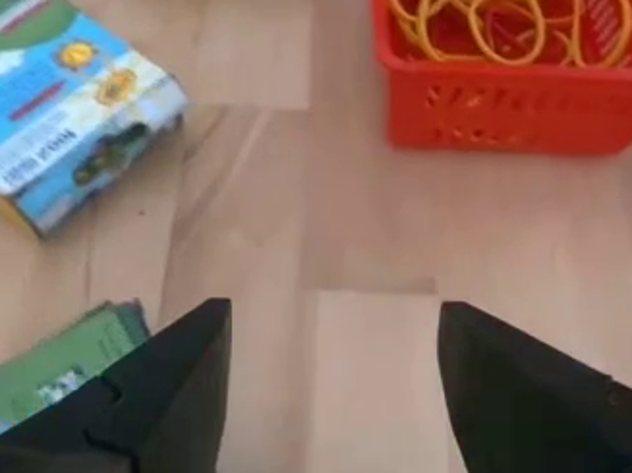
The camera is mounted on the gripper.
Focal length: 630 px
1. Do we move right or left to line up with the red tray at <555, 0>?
Going by the photo, right.
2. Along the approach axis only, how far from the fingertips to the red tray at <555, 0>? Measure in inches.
Estimated 8 inches.
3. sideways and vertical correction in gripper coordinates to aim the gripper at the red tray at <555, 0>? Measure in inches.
Shift 4 inches right and 2 inches up.
